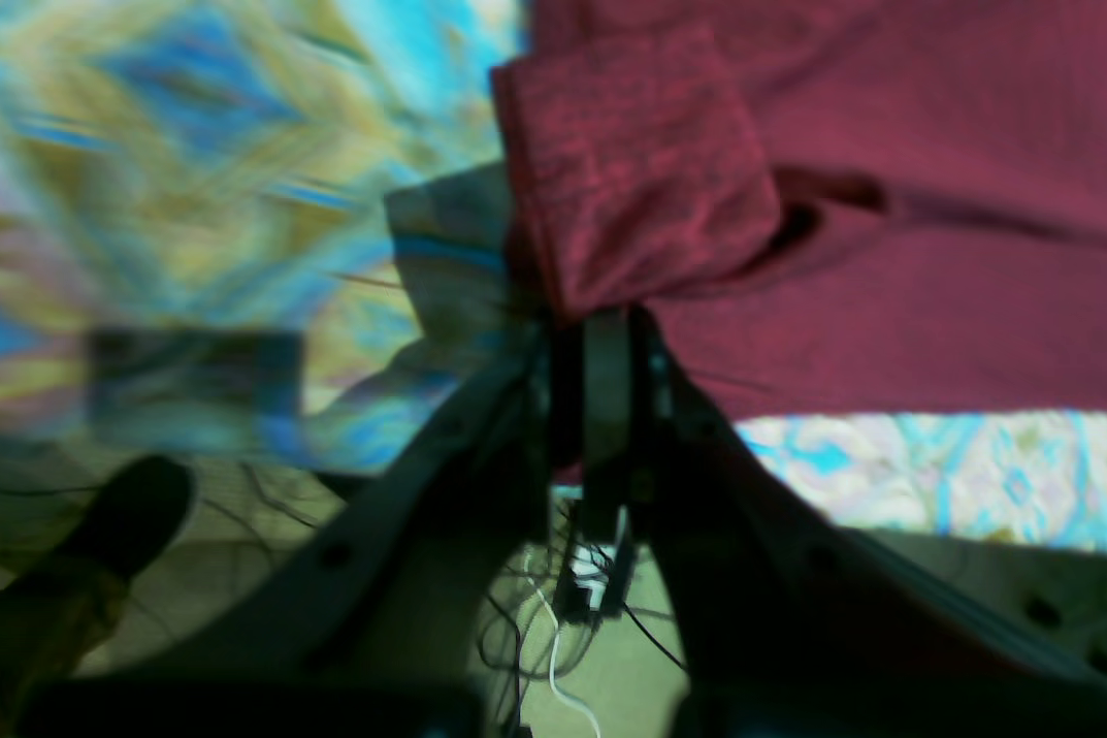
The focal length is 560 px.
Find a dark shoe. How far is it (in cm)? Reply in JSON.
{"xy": [128, 516], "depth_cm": 75.0}
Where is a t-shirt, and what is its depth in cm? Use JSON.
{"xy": [643, 175], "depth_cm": 13.5}
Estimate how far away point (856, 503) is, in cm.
21.7
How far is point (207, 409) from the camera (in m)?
0.14
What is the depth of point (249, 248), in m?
0.14
